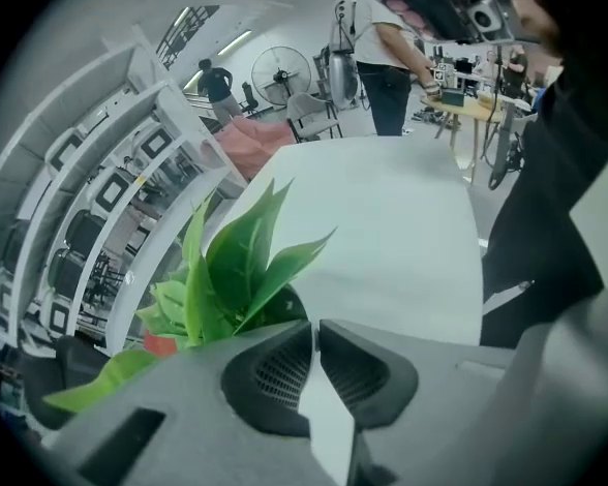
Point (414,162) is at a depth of 0.31 metres.
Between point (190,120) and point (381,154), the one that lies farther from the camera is point (190,120).
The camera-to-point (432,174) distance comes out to 0.27 metres.
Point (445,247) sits 0.20 metres from the camera.
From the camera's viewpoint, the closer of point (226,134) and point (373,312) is point (373,312).
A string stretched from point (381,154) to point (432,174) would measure 0.15 metres.
